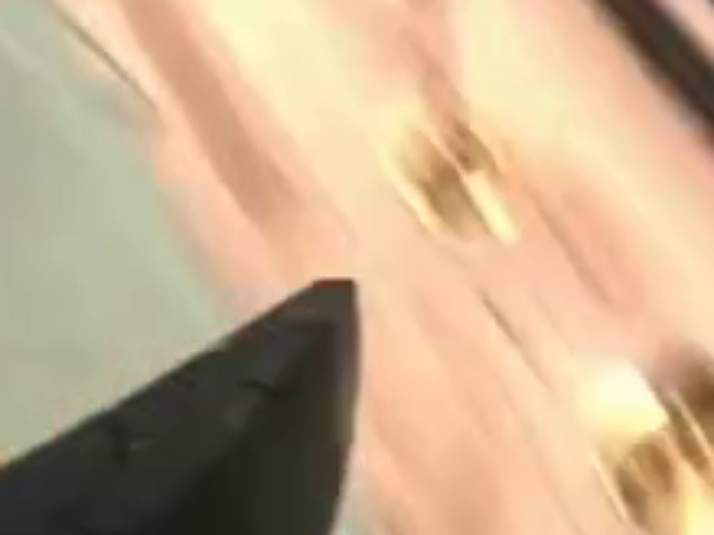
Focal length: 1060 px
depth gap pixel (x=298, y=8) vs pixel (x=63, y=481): 53.8 cm
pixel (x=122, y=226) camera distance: 58.7 cm
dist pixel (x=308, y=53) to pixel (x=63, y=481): 54.5 cm
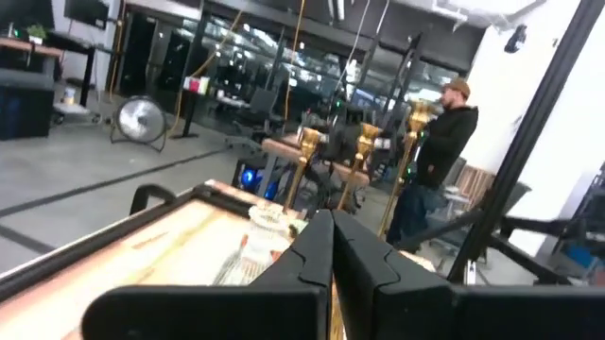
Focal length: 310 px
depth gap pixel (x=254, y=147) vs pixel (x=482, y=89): 116.2 cm
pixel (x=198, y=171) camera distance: 363.8 cm
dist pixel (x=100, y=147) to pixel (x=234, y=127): 211.3 cm
